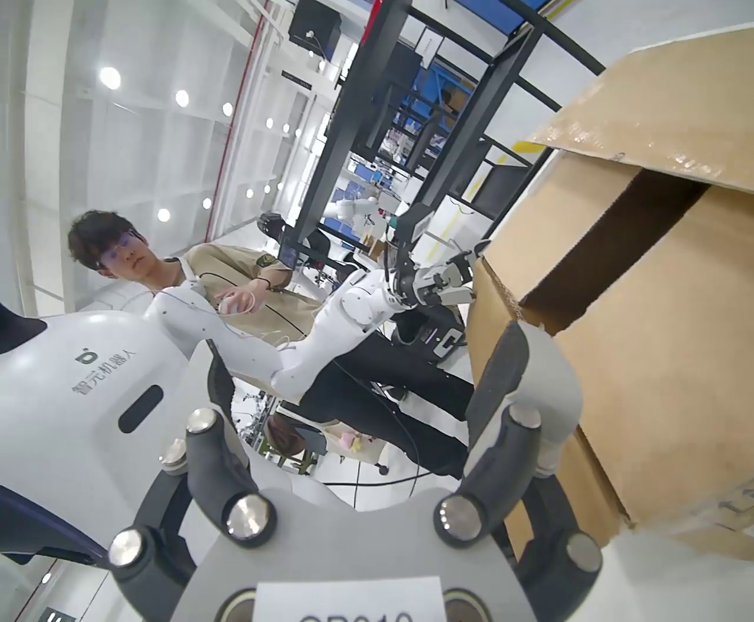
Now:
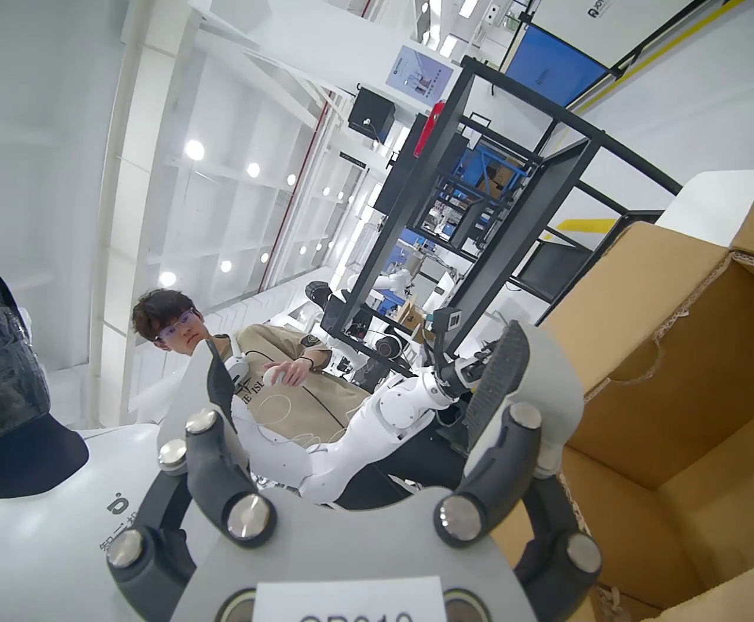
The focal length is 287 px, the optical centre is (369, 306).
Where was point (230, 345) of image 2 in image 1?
[182, 268]
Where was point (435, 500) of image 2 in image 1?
on the gripper
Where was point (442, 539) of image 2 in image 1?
on the gripper
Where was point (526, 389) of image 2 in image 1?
on the gripper
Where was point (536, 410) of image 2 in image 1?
on the gripper
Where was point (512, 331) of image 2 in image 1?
on the gripper
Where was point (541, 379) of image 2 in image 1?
on the gripper
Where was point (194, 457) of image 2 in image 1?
on the gripper
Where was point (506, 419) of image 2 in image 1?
on the gripper
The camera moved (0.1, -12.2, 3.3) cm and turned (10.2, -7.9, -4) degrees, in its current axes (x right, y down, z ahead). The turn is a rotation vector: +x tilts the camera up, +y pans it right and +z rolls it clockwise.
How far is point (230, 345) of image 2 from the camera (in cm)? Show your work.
Match in image 1: (182, 268)
Lens distortion: small
With the camera's turn undone = (182, 268) rotated by (-10.2, 7.9, 4) degrees = (237, 310)
Disparity in y = 310 - 345 = -35 px
Pixels from centre = 310 - 306 = 4 px
Depth = (focal length * move down - pixels from centre * move ahead) / disparity = (287 * (-12.2) - 4 * 3.3) / (-35) = (-3501.4 - 13.2) / (-35) = -3514.6 / (-35) = 100.4 cm
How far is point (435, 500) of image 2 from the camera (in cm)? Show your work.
Match in image 1: it moves with the camera, so can't triangulate
Estimated depth ~ 6.0 cm
